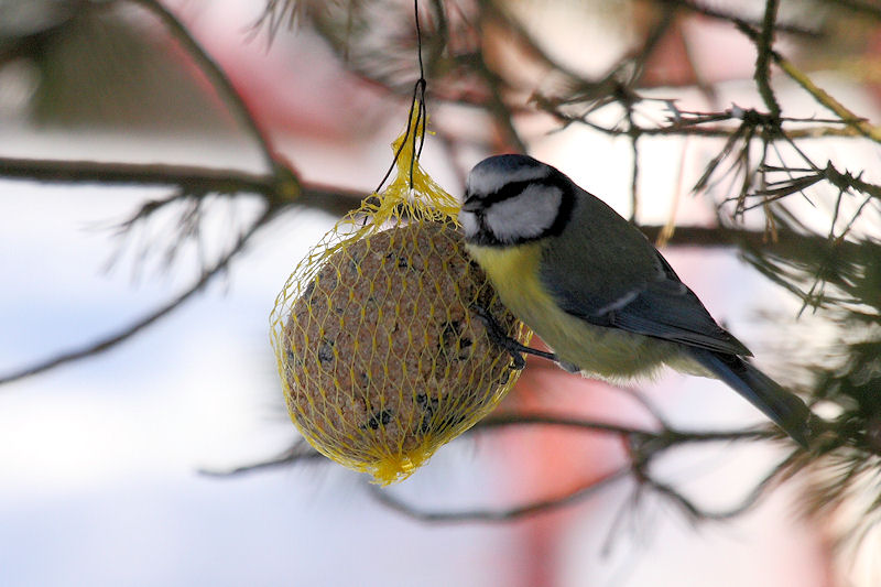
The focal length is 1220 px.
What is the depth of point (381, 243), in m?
0.319
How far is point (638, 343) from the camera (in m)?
0.346
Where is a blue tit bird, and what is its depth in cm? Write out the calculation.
Position in the image: (601, 286)
Edges: (466, 187), (806, 438)
Apparent size = sqrt((806 - 466)^2 + (438 - 187)^2) = 423 px
True size ≈ 11.7 cm
Distance = focal length * true size / apparent size = 1220 * 11.7 / 423 = 33.7 cm
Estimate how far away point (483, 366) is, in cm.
31.7
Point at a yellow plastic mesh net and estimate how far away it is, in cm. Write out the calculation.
Position in the image: (390, 329)
Edges: (377, 481), (416, 108)
Apparent size = sqrt((416 - 377)^2 + (481 - 108)^2) = 375 px
True size ≈ 9.7 cm
Distance = focal length * true size / apparent size = 1220 * 9.7 / 375 = 31.6 cm
